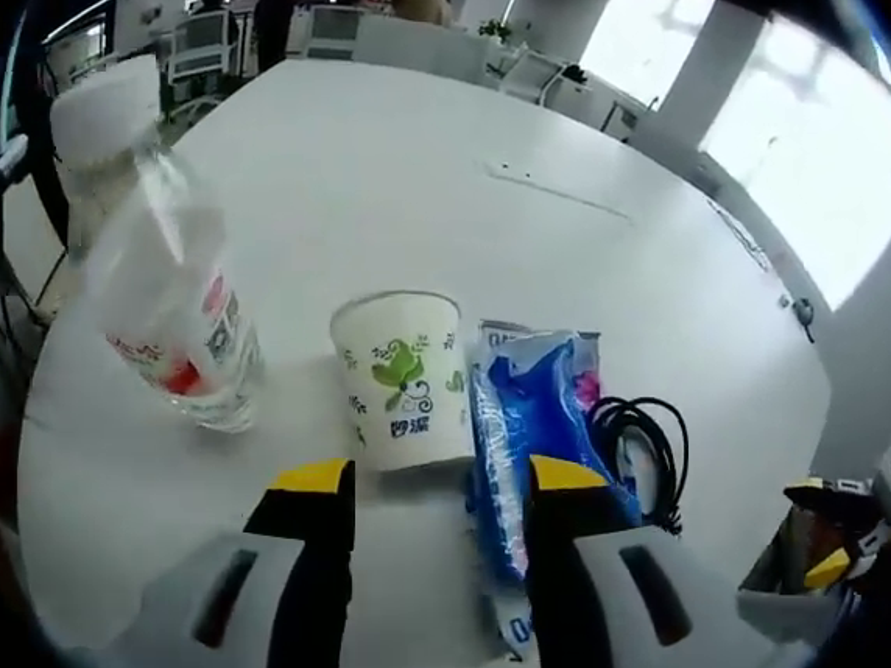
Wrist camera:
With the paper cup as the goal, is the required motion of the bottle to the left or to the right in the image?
right

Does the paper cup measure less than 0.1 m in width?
yes

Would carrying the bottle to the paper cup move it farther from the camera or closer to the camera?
farther

